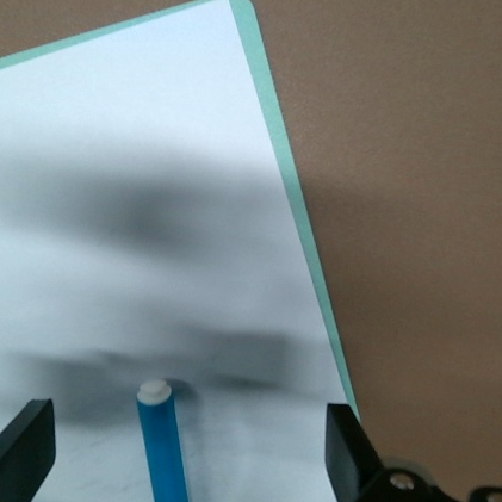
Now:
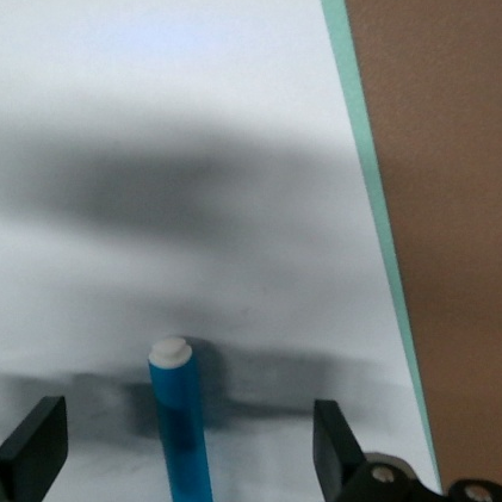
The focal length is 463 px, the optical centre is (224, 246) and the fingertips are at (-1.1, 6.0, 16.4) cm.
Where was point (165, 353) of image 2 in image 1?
[150, 392]
